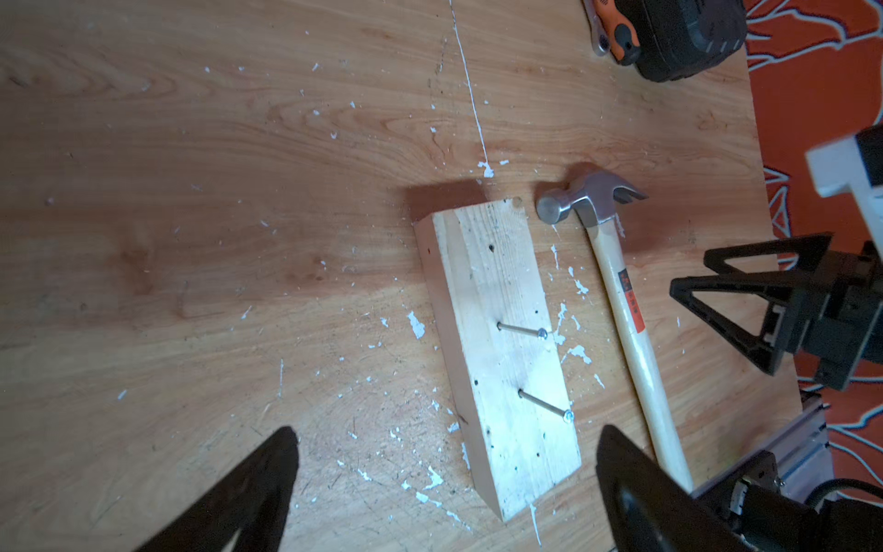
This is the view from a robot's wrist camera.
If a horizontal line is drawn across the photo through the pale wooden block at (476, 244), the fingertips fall below it.
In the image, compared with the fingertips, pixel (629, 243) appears higher.
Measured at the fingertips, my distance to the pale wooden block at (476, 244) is 14.1 centimetres.
